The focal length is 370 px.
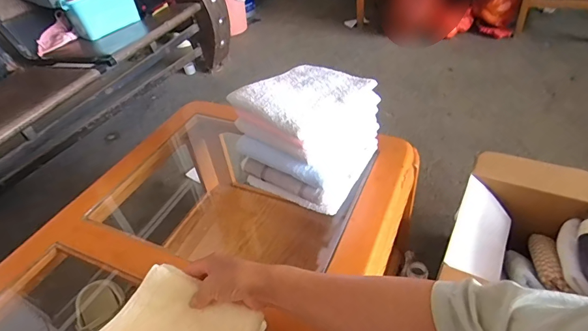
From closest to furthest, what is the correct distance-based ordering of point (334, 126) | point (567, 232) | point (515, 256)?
1. point (334, 126)
2. point (567, 232)
3. point (515, 256)

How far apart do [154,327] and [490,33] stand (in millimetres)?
2038

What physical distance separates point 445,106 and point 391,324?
1.307 metres

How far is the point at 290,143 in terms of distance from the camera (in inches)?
21.53

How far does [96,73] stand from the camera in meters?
1.176

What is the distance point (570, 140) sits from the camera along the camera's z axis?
1.135m

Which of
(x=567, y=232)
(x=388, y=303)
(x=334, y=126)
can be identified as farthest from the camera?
(x=567, y=232)

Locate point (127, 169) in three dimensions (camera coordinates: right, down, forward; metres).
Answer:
(-0.340, 0.007, 0.762)

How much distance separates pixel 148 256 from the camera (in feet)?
1.982

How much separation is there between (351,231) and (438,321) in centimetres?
25.5

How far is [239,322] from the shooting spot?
0.448 metres

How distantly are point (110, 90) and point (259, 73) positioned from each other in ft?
2.822

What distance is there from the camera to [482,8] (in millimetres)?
1882

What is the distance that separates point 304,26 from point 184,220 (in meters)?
1.386

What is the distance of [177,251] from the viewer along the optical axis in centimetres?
99.7

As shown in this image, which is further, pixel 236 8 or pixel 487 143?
pixel 236 8

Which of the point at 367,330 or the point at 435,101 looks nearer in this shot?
the point at 367,330

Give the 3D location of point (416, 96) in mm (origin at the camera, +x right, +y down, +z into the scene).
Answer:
(455, -256, 1390)

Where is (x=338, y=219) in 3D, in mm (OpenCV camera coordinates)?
(73, 90, 620)

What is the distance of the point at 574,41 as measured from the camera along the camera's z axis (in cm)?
160.3

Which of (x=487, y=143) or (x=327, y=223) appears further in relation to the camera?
(x=487, y=143)

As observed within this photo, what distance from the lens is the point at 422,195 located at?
1118 millimetres

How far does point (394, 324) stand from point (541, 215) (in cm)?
63.5
